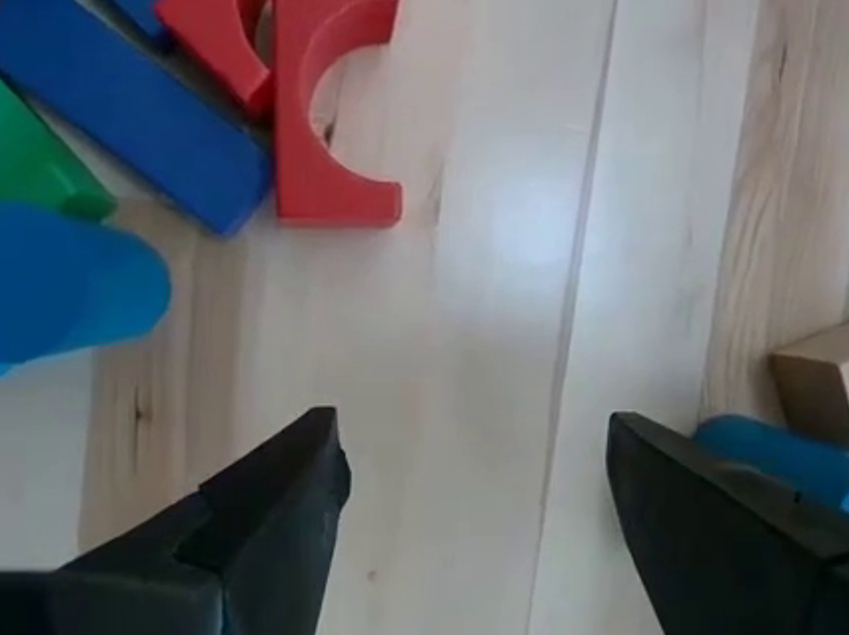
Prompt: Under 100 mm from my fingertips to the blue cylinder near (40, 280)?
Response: Yep.

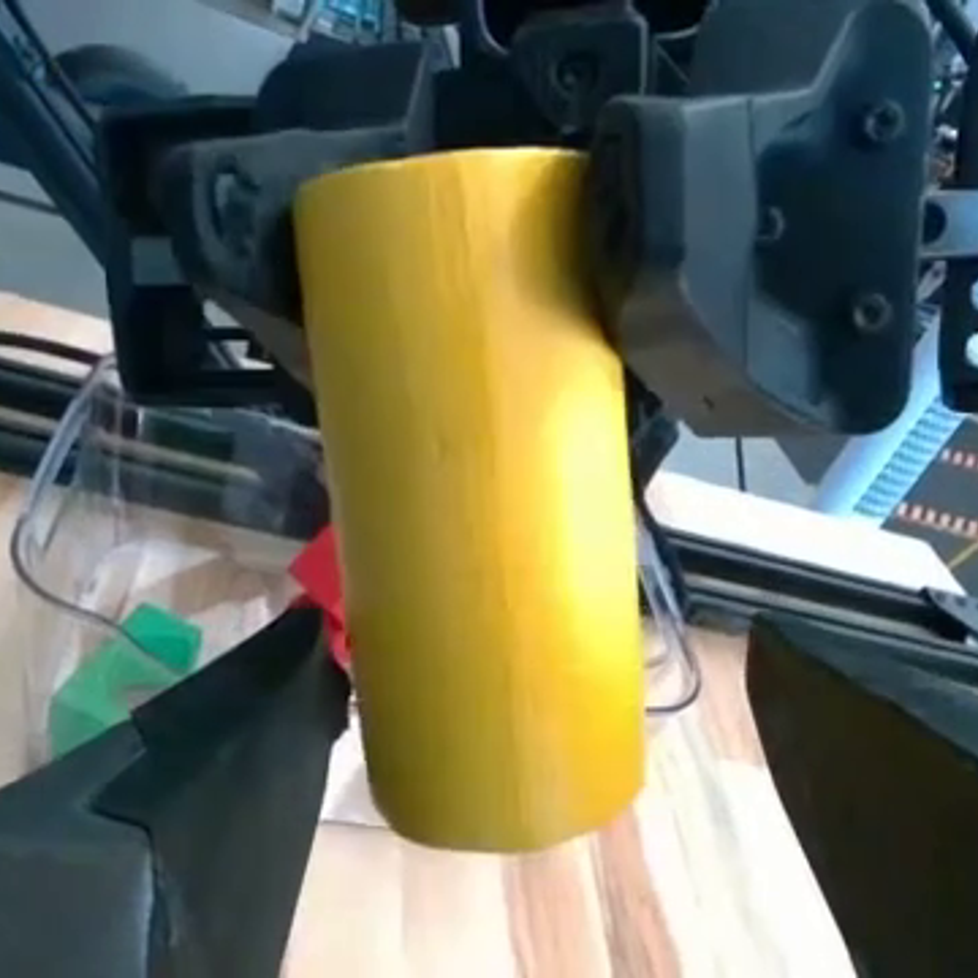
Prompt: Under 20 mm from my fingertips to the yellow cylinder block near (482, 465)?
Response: Nope.

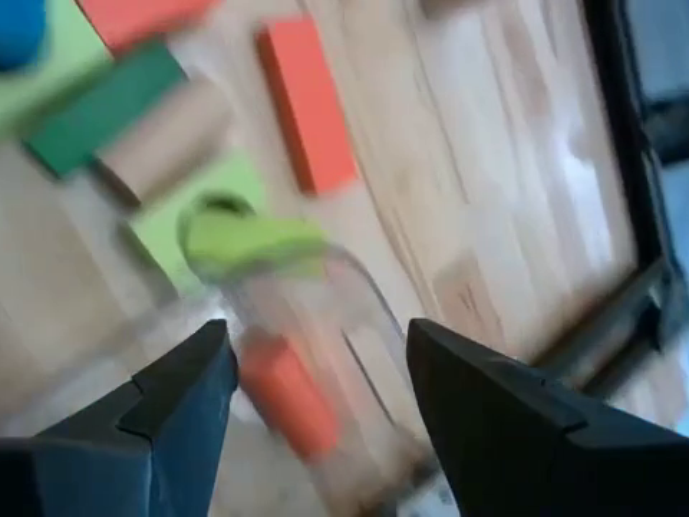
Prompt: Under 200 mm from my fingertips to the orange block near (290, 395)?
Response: Yep.

